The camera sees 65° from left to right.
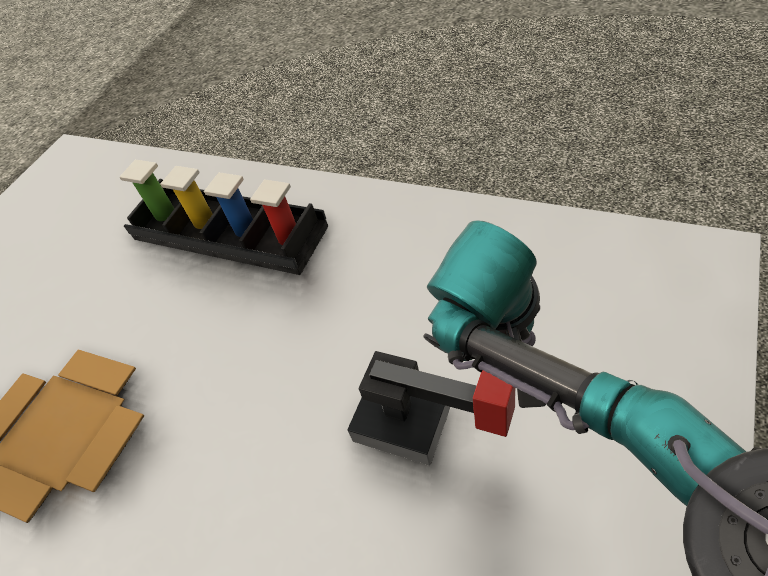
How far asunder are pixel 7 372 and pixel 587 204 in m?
1.926

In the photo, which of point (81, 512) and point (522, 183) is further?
point (522, 183)

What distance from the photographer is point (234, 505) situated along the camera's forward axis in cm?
86.0

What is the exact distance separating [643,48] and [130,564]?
2.950m

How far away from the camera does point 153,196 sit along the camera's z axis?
1188 millimetres

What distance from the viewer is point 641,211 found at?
2197 mm

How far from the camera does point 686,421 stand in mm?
342

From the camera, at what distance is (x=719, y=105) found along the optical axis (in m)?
2.486

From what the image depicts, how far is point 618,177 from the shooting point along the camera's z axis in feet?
7.619

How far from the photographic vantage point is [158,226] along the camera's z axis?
1237 mm

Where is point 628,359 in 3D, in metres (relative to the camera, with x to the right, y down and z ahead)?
(0.369, 0.108, 0.903)

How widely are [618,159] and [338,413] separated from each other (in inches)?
75.07

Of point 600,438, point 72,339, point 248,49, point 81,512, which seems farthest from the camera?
point 248,49

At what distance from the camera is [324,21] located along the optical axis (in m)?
3.474

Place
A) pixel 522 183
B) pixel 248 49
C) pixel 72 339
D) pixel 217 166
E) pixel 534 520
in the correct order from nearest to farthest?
pixel 534 520
pixel 72 339
pixel 217 166
pixel 522 183
pixel 248 49

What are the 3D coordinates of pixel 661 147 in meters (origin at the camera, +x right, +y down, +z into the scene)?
(1.107, -0.561, 2.387)

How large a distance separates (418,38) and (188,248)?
2.428m

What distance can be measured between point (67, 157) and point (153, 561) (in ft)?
3.509

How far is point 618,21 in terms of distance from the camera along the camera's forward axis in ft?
9.808

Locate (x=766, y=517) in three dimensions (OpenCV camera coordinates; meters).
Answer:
(0.178, 0.107, 0.278)

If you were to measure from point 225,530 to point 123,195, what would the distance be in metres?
0.837

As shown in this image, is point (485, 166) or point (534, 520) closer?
point (534, 520)

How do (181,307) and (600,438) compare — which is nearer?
(600,438)
